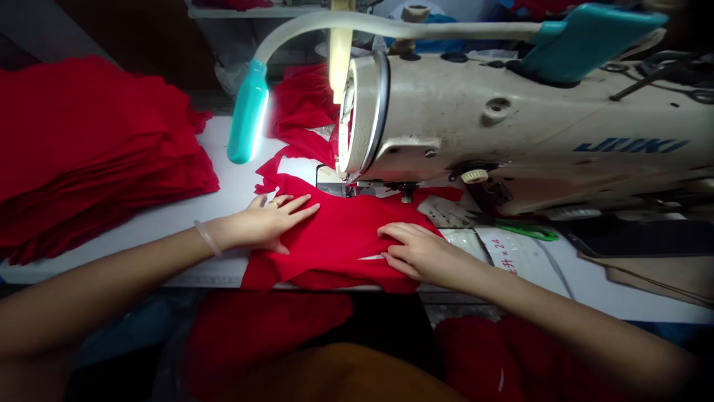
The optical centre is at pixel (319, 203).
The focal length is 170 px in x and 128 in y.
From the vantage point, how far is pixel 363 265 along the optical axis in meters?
0.264

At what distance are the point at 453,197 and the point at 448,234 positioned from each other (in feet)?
0.326

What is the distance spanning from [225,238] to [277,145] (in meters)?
0.315

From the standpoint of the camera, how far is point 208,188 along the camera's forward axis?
32.7 cm

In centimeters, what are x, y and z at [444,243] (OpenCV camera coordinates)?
(15.8, 6.8, 22.0)

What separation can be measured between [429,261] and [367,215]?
125 mm

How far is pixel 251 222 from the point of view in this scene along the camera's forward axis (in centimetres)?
20.5

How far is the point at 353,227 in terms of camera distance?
0.969 feet

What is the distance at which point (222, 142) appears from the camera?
0.414 meters

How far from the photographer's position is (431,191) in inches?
13.41

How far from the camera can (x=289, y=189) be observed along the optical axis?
33.8cm

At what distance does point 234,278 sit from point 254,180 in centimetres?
23.4

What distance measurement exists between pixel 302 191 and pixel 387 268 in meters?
0.225

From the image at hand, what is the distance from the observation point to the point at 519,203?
26.0 centimetres

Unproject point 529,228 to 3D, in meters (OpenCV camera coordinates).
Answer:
(0.356, 0.059, 0.293)

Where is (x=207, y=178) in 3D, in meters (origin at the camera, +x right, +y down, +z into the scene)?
(-0.204, -0.060, 0.317)

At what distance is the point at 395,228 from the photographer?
246mm
